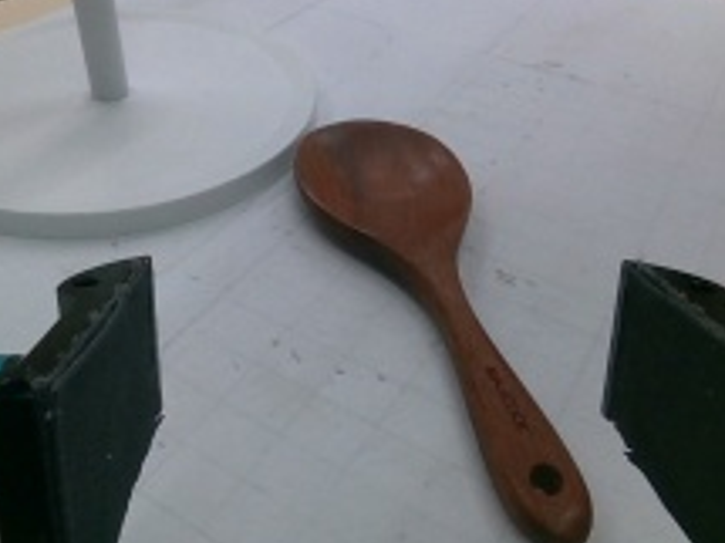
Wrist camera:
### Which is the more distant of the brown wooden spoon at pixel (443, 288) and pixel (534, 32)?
Pixel (534, 32).

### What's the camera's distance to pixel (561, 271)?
0.297 meters.

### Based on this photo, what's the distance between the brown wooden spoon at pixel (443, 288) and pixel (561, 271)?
0.060 meters.

